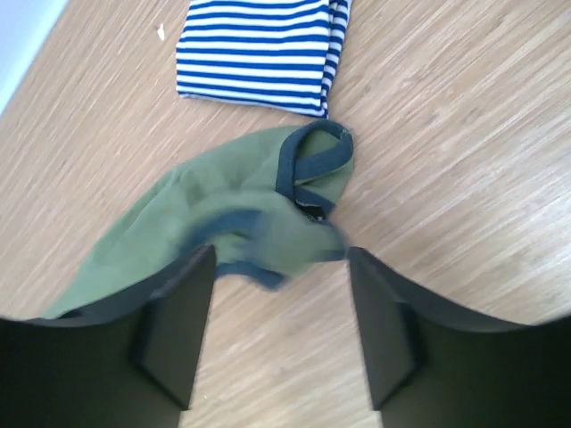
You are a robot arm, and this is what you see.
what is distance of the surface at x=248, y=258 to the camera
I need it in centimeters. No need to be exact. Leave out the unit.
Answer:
25
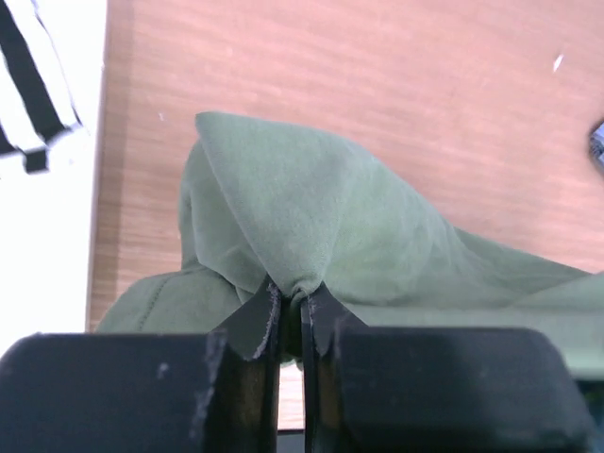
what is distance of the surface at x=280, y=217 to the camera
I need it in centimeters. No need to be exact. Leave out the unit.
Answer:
13
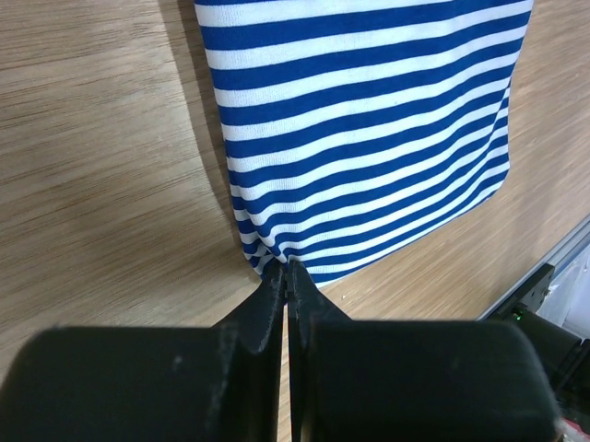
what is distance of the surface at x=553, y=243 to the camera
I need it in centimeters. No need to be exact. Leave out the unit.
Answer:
42
